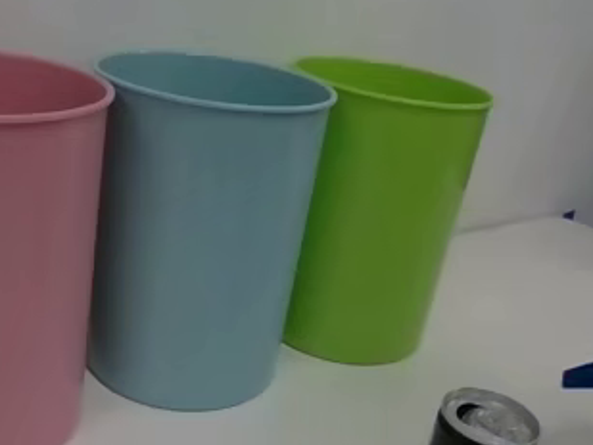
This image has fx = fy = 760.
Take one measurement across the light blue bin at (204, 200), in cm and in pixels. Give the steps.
True size ≈ 27.0 cm
Opposite edges: (179, 409), (218, 58)
Apparent size = √((218 - 179)² + (409 - 58)²) = 353 px
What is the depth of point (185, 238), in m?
0.476
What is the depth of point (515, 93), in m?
0.879
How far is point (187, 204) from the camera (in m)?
0.467
